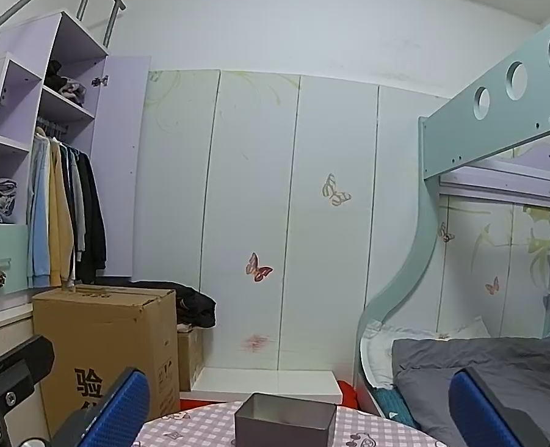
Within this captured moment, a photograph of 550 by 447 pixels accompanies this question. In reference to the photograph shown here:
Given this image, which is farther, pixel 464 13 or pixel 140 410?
pixel 464 13

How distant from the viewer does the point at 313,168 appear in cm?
176.7

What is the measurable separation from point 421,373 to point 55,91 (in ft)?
6.351

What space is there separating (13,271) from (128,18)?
1531mm

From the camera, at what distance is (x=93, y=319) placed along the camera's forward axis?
102.1 centimetres

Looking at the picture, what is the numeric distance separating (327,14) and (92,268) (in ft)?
5.724

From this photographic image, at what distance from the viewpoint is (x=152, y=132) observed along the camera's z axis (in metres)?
1.776

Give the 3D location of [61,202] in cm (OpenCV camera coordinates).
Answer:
(-82.6, -10.0, 129.5)

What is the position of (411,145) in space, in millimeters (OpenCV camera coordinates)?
(672, -399, 1768)

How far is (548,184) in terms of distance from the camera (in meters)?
1.696

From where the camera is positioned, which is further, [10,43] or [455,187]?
[455,187]

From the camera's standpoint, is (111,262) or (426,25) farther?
(426,25)

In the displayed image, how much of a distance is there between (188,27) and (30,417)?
1.940 metres

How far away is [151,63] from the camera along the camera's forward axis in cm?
180.7

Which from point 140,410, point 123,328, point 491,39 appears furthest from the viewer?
point 491,39

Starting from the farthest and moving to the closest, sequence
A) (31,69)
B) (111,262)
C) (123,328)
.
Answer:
(111,262), (31,69), (123,328)

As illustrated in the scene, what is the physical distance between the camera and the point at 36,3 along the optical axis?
1380mm

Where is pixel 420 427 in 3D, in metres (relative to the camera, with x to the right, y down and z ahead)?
(0.458, 0.637, 0.998)

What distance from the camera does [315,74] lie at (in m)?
1.806

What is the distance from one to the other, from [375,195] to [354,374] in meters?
0.873

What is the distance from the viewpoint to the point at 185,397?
1.382 m

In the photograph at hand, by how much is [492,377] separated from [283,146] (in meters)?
1.366

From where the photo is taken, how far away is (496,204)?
1.736m
